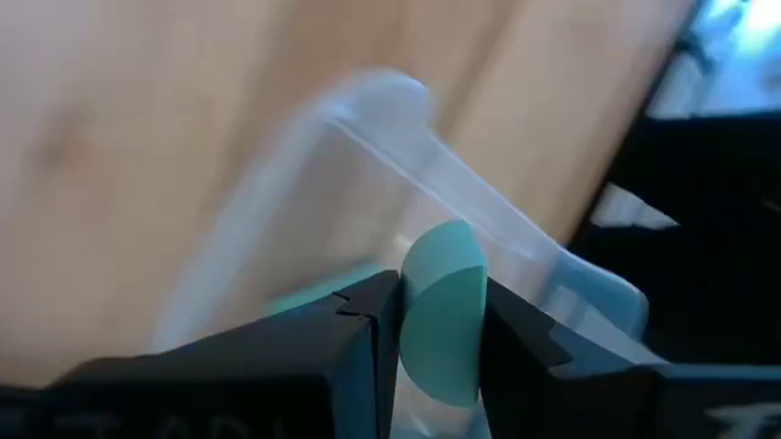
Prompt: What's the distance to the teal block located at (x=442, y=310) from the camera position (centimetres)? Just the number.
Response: 8.2

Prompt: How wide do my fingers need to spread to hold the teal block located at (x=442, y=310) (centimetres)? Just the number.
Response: 1.6

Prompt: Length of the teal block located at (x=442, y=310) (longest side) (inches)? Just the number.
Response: 1.6

